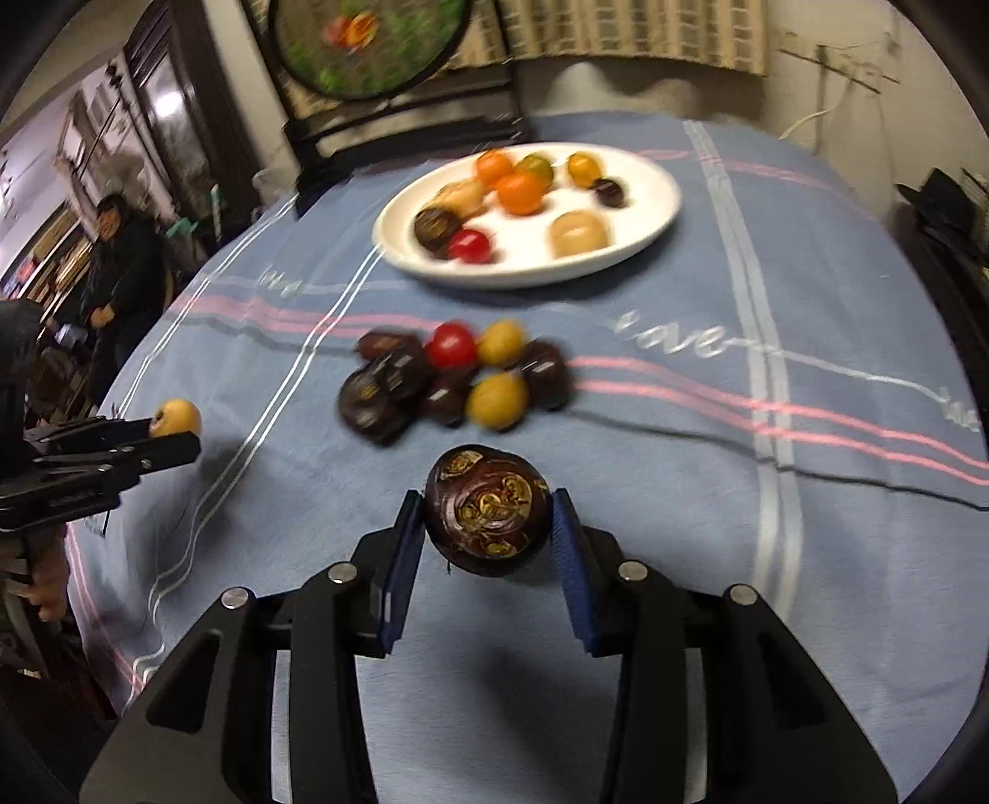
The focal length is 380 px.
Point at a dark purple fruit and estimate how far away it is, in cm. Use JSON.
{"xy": [487, 512], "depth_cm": 10.8}
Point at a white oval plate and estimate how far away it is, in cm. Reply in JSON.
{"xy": [643, 235], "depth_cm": 21.2}
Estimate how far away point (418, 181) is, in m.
0.343
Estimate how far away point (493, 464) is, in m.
0.117
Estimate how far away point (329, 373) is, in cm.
25.1
